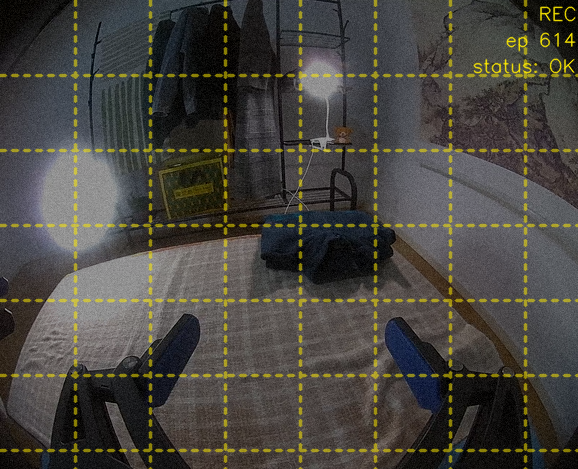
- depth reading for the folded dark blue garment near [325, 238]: 48.4 centimeters.
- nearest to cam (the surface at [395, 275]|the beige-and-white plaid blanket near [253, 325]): The beige-and-white plaid blanket near [253, 325].
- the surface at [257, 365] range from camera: 29.5 centimeters.
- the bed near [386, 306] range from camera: 39.3 centimeters.
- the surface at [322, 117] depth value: 135.7 centimeters.
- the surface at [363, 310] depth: 38.7 centimeters.
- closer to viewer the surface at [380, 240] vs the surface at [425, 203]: The surface at [380, 240].
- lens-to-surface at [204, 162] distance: 99.1 centimeters.
